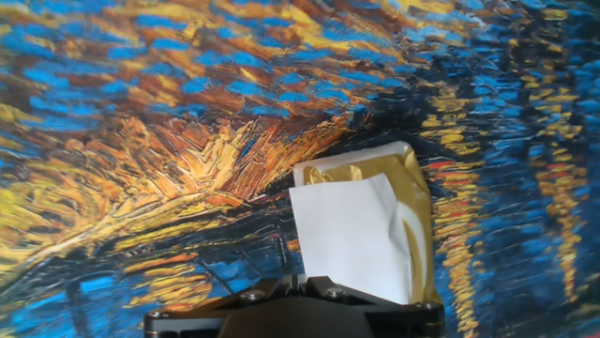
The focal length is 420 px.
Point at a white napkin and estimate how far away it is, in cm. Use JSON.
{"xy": [347, 211], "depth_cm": 27.6}
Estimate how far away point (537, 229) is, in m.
0.43
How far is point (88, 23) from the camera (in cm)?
27.7
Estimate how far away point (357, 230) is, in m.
0.28
